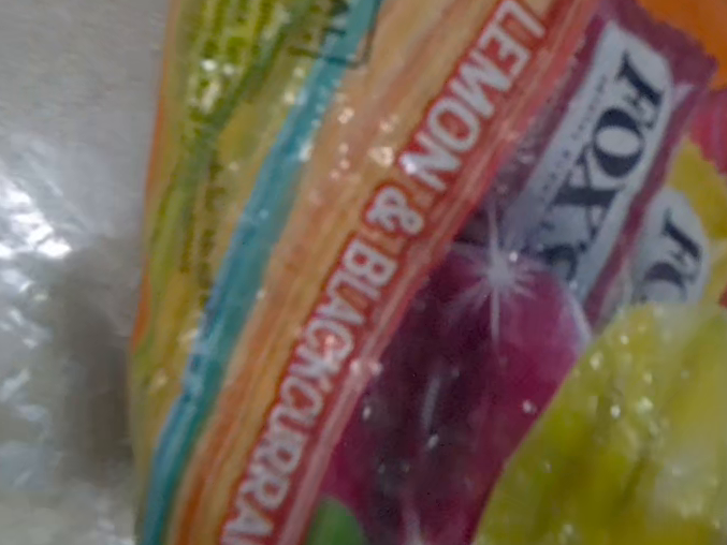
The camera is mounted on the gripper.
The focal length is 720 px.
The camera sees pixel (17, 480) at a depth of 0.119 metres.
The distance between the lens and pixel (557, 397) is 0.076 metres.
From the look of it, pixel (122, 423) is 0.118 metres from the camera.
From the viewpoint of this photo, pixel (165, 524) is 0.084 metres away.
The segment joining pixel (724, 352) and pixel (165, 524) has a length of 0.065 metres.
Of pixel (127, 5) and pixel (153, 403), the one in front from the camera's view is pixel (153, 403).
Relative to the camera, pixel (724, 352) sits at a depth of 0.079 metres.
